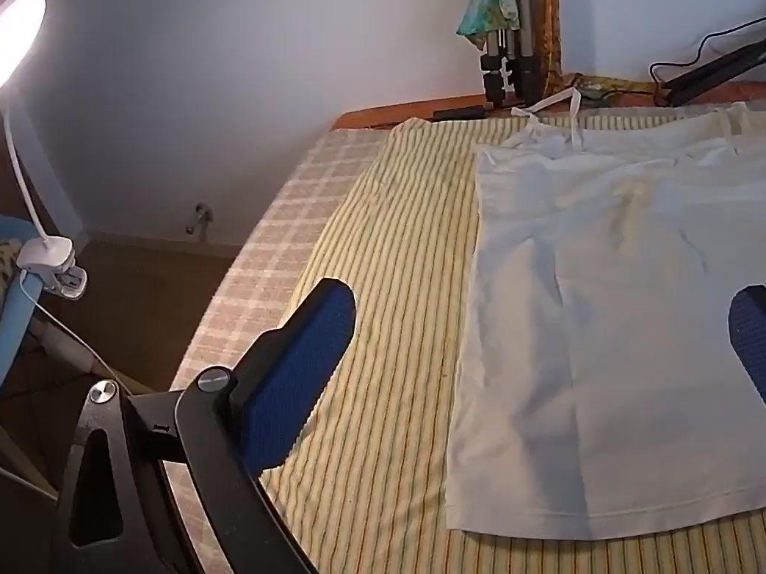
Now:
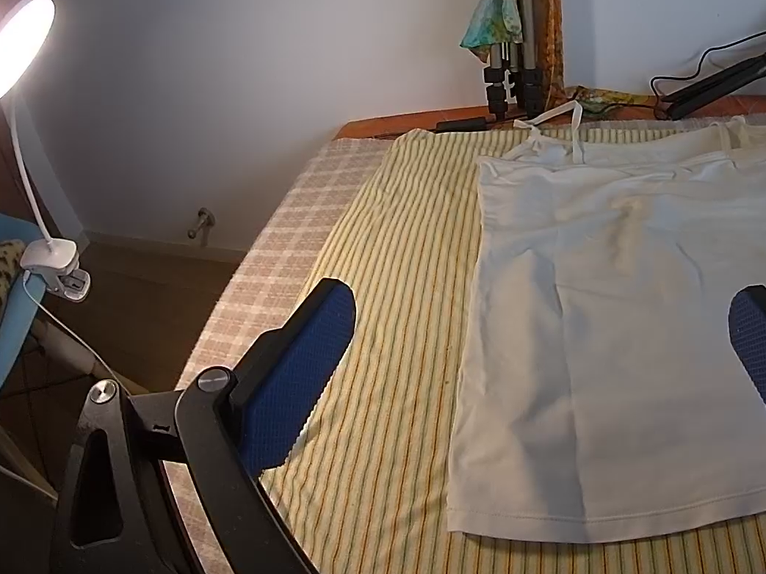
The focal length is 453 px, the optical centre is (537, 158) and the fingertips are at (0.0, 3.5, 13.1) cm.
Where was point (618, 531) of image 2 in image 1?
[622, 526]
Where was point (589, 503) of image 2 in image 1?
[591, 499]
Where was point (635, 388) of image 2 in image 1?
[638, 379]
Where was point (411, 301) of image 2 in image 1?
[408, 293]
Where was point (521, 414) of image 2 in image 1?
[521, 407]
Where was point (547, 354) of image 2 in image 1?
[548, 345]
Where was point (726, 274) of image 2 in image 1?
[731, 260]
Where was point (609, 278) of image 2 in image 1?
[611, 266]
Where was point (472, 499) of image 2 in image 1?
[471, 495]
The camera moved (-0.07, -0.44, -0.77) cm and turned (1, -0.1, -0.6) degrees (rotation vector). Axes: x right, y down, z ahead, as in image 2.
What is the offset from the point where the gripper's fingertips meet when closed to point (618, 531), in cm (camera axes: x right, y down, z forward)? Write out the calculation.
Match in image 1: (622, 526)
Lens distortion: too large to triangulate
Depth: about 17.9 cm
Right of the camera: about 4.4 cm
Down from the camera: about 20.1 cm
Offset = (right, down, depth) - fingertips = (4.4, 20.1, 17.9) - (0.0, 3.5, 13.1) = (4.4, 16.6, 4.8) cm
If I closed now, would that point be between the fingertips? no
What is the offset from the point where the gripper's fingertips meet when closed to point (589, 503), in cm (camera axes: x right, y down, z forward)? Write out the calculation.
Match in image 1: (591, 499)
Lens distortion: too large to triangulate
Depth: about 19.3 cm
Right of the camera: about 2.9 cm
Down from the camera: about 18.9 cm
Offset = (right, down, depth) - fingertips = (2.9, 18.9, 19.3) - (0.0, 3.5, 13.1) = (2.9, 15.4, 6.2) cm
If I closed now, would that point be between the fingertips? no
